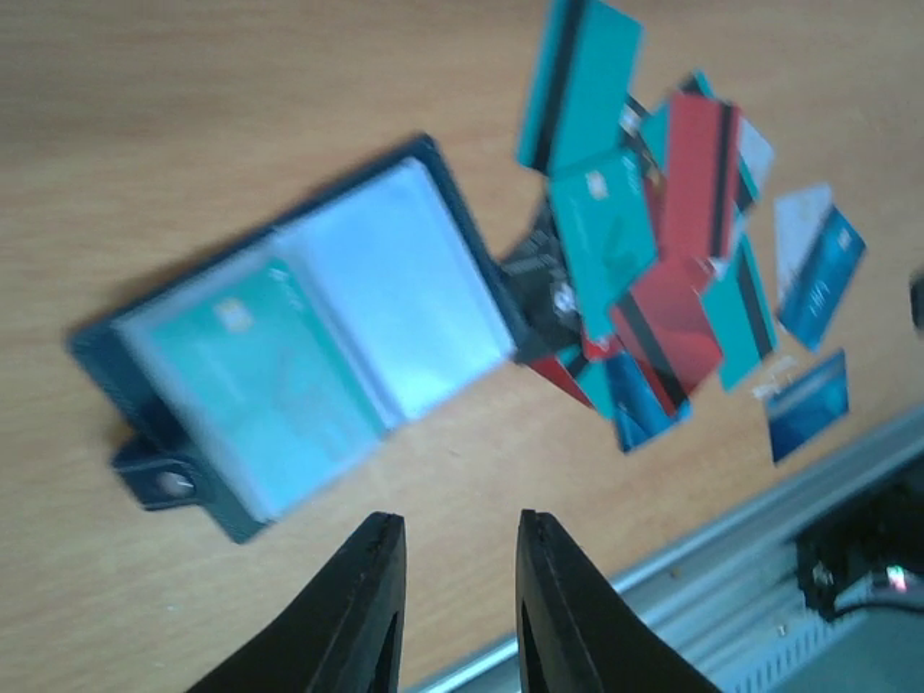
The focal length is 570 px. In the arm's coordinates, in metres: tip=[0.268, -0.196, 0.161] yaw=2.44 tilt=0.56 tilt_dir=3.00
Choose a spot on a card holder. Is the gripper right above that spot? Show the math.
Card holder: at (199, 350)
Going straight down, the gripper lands at: (294, 376)
Error right in the image ≈ -0.032 m
Error up in the image ≈ 0.013 m
Image right, in the arm's axes = (cos(yaw), sin(yaw)) = (cos(2.44), sin(2.44)) = (-0.764, 0.645)
Image up, in the arm's axes = (-sin(yaw), cos(yaw)) = (-0.645, -0.764)
Move = error right × image right + error up × image up = -0.032 × (-0.764, 0.645) + 0.013 × (-0.645, -0.764) = (0.016, -0.031) m
Target = tip + move = (0.268, -0.196) + (0.016, -0.031) = (0.284, -0.227) m
Length of the move = √(0.016² + (-0.031)²) = 0.035 m
Lined up (within 0.02 m)? 0.035 ≥ 0.02, so no
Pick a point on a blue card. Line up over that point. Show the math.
Blue card: at (819, 285)
Going straight down, the gripper lands at: (294, 376)
Error right in the image ≈ 0.344 m
Error up in the image ≈ 0.027 m
Image right, in the arm's axes = (cos(yaw), sin(yaw)) = (cos(2.44), sin(2.44)) = (-0.764, 0.645)
Image up, in the arm's axes = (-sin(yaw), cos(yaw)) = (-0.645, -0.764)
Move = error right × image right + error up × image up = 0.344 × (-0.764, 0.645) + 0.027 × (-0.645, -0.764) = (-0.280, 0.201) m
Target = tip + move = (0.268, -0.196) + (-0.280, 0.201) = (-0.012, 0.005) m
Length of the move = √((-0.280)² + 0.201²) = 0.345 m
Lined up to begin with (within 0.02 m)? 0.345 ≥ 0.02, so no
